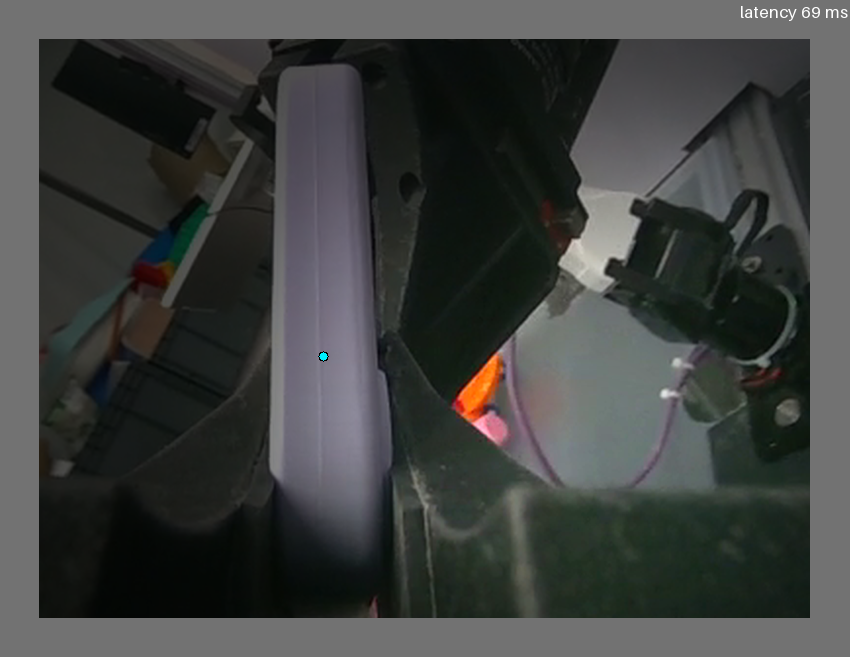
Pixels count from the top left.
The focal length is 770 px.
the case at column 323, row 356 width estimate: 0.012 m.
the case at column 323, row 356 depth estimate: 0.084 m.
